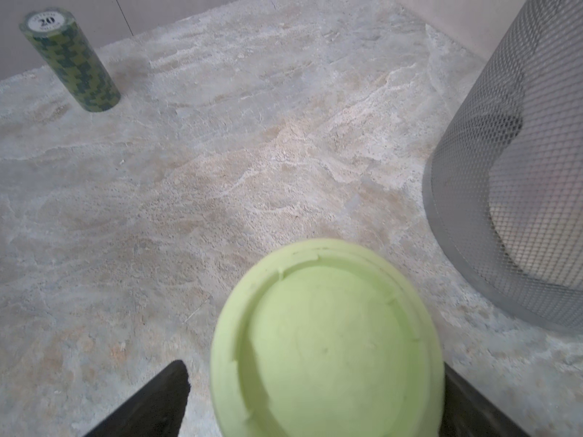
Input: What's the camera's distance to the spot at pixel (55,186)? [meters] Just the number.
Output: 0.237
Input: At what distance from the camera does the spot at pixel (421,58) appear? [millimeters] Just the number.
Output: 353
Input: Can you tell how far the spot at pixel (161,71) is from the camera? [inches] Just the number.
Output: 12.4
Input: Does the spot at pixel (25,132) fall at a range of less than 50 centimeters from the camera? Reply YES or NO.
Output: YES
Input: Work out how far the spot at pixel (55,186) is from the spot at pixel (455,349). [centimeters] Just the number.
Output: 37.0
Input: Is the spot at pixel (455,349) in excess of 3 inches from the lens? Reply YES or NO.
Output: YES
